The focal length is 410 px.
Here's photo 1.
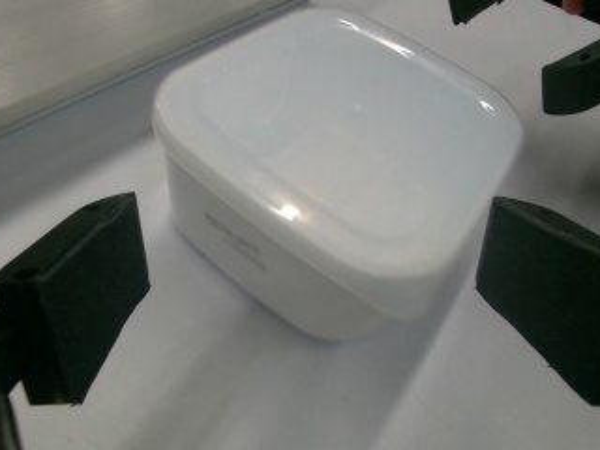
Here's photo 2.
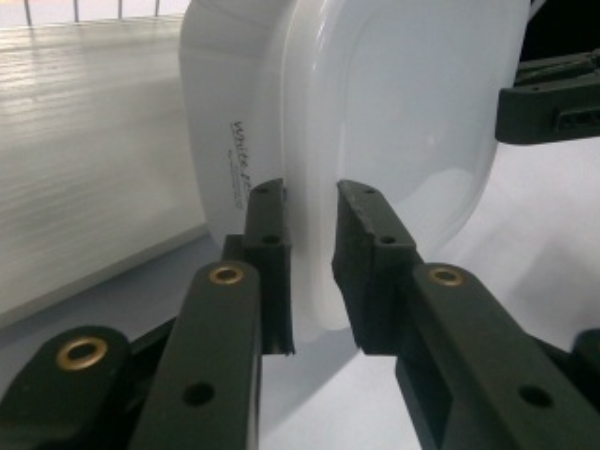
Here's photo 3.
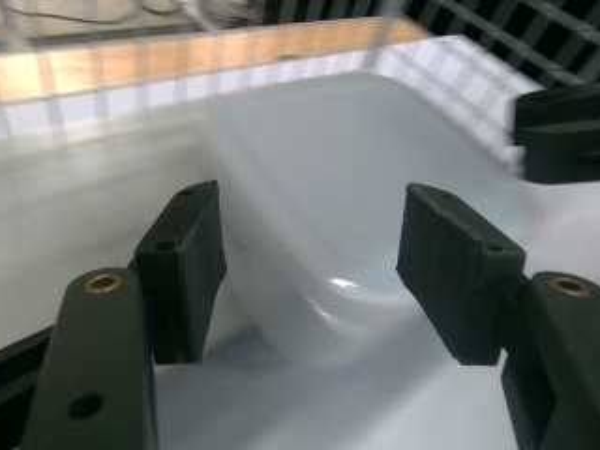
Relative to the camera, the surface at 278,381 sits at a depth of 177 millimetres.
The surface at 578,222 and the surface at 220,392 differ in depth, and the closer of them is the surface at 220,392.
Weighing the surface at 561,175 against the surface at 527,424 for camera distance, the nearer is the surface at 527,424.
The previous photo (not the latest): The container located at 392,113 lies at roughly 146 millimetres from the camera.
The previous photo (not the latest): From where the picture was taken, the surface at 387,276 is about 81 millimetres away.
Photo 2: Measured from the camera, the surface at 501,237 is 269 millimetres away.
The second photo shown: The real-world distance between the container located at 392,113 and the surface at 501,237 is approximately 164 millimetres.
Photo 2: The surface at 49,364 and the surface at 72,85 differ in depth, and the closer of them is the surface at 49,364.
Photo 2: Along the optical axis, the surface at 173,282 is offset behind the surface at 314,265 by 57 millimetres.
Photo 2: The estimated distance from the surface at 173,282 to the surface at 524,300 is 198 millimetres.
